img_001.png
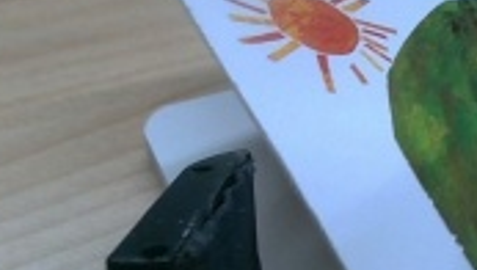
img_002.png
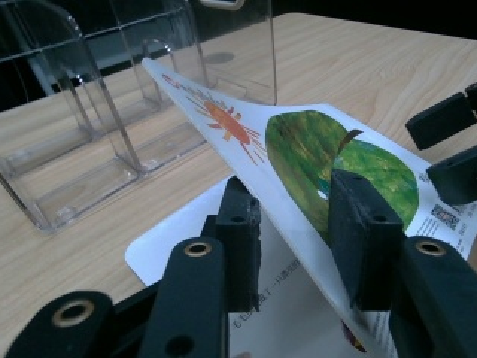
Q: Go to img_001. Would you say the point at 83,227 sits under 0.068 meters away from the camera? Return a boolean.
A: false
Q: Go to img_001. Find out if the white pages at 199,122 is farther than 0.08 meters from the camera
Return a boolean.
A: true
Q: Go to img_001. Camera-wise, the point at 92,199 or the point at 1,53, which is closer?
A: Closer: the point at 92,199
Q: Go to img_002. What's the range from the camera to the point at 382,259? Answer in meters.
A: Roughly 0.073 meters from the viewpoint.
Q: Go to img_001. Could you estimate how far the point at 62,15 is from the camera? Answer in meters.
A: I'd estimate 0.212 meters.
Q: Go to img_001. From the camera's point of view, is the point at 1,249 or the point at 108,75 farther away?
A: Probably the point at 108,75.
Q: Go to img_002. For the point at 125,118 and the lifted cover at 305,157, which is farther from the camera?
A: The farther one is the point at 125,118.
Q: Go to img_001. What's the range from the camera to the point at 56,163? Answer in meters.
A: Roughly 0.174 meters from the viewpoint.
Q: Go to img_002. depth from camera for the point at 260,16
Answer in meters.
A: Around 0.282 meters.
